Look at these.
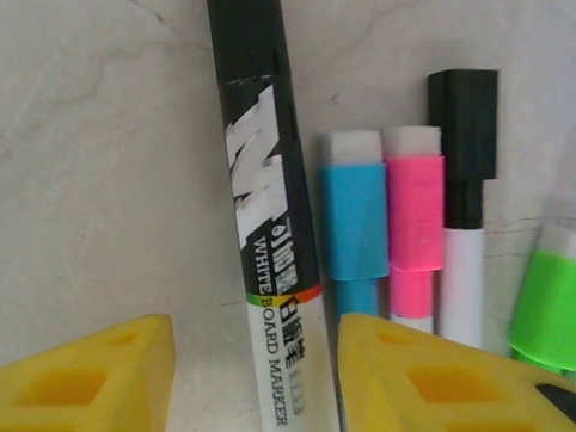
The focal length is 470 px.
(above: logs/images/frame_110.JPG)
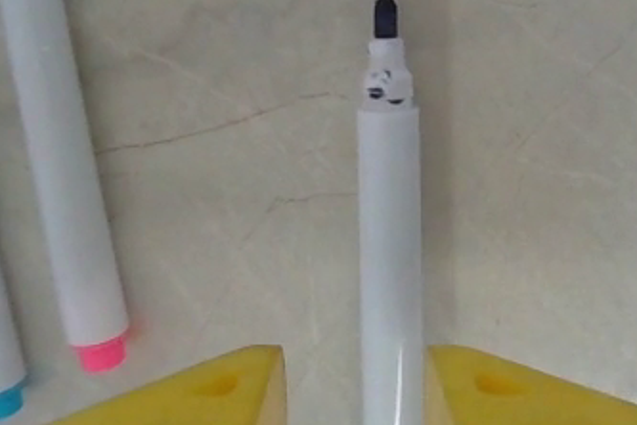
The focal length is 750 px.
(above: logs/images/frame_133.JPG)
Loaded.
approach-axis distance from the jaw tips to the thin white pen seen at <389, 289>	1 in
